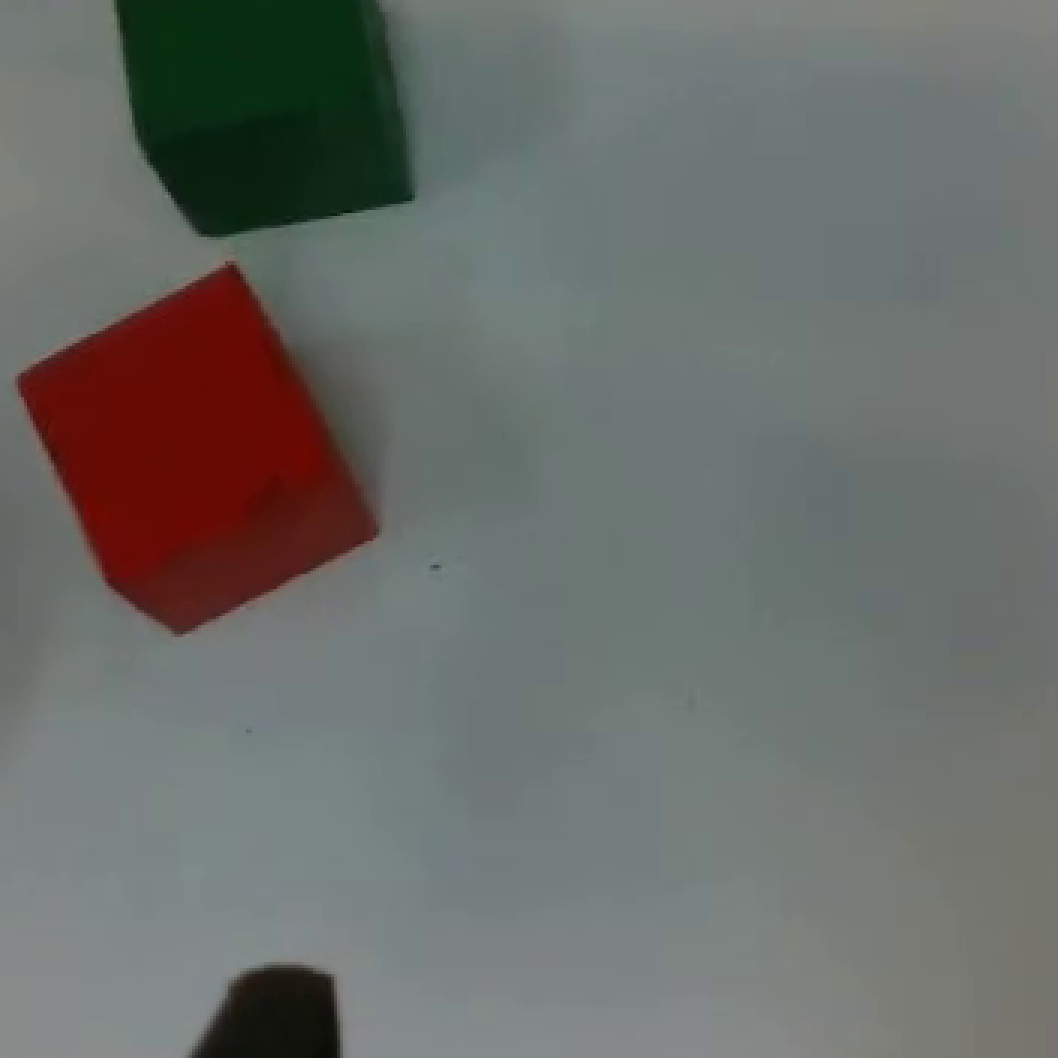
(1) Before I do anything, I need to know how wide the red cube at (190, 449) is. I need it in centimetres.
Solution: It measures about 5.0 centimetres.
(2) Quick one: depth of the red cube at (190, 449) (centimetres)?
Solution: Depth: 34.9 centimetres.
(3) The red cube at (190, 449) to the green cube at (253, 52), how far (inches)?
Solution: ~3.3 inches
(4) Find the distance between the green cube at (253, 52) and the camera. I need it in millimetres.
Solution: Close to 369 millimetres.
